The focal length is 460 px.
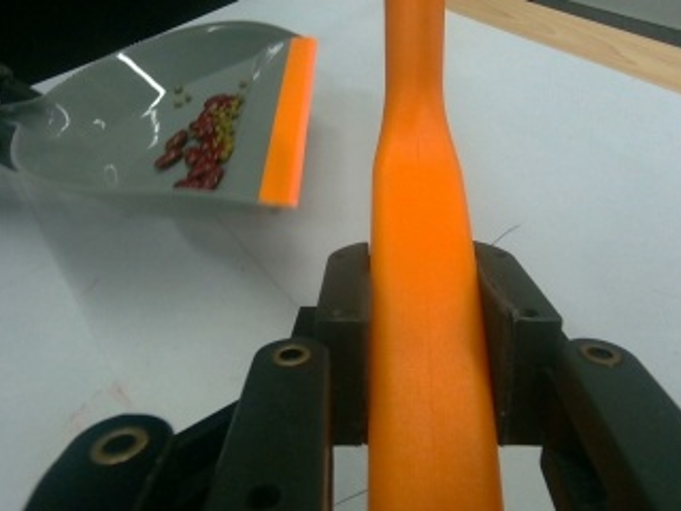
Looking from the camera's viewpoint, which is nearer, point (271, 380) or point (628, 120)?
point (271, 380)

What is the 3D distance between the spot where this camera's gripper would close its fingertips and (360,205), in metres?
0.18

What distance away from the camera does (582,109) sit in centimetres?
31.2

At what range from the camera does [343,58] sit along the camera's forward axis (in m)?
0.40

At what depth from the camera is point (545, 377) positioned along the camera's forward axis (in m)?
0.07

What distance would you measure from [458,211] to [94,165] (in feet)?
0.82

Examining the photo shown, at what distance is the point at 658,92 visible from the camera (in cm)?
31.0

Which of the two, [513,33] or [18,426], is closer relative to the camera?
[18,426]

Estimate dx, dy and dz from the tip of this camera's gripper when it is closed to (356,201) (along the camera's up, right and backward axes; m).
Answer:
(0.040, -0.007, -0.177)

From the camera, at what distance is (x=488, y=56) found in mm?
370

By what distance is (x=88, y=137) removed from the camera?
29.0 cm

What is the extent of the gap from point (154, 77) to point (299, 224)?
14.2 cm

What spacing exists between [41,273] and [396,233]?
10.83 inches

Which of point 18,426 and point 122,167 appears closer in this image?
point 18,426

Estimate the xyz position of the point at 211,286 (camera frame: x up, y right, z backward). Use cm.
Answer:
(-1.7, -7.1, -26.5)

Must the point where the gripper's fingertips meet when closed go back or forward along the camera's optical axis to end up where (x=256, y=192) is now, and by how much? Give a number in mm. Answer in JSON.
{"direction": "forward", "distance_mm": 93}

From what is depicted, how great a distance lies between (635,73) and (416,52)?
0.34 meters

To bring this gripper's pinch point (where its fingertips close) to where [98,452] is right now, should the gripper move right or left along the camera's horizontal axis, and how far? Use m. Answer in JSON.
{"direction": "left", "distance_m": 0.046}

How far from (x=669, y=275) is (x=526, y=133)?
0.433 feet

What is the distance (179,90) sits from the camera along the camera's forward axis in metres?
0.32

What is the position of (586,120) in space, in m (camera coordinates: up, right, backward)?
(0.093, 0.169, -0.304)

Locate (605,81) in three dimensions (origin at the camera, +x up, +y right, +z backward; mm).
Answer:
(129, 197, -327)

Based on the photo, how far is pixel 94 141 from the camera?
0.29 meters

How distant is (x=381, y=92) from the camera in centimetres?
36.0

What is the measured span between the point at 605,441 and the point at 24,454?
0.25 meters

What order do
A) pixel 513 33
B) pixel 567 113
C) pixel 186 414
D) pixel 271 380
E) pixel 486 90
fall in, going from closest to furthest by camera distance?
pixel 271 380
pixel 186 414
pixel 567 113
pixel 486 90
pixel 513 33

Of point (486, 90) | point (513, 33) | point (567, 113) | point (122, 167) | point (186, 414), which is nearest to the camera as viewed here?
point (186, 414)
